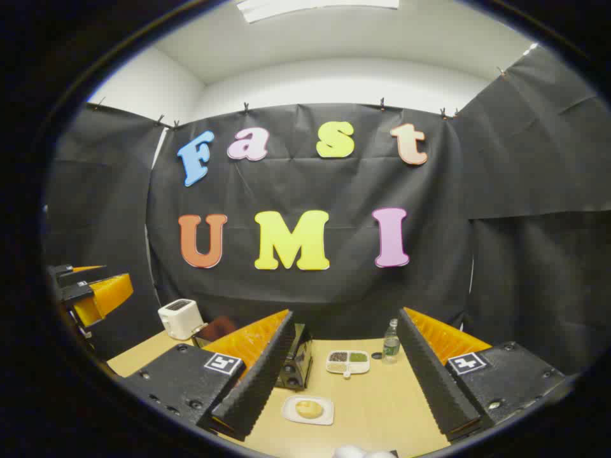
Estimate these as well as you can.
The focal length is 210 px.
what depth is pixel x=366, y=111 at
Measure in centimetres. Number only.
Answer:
97.6
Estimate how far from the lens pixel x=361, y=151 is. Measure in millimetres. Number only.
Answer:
962
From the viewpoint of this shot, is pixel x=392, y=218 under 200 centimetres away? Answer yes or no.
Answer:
Yes
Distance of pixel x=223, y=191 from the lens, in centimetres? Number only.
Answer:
99.7
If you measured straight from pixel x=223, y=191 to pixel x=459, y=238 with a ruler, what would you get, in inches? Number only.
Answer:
49.6
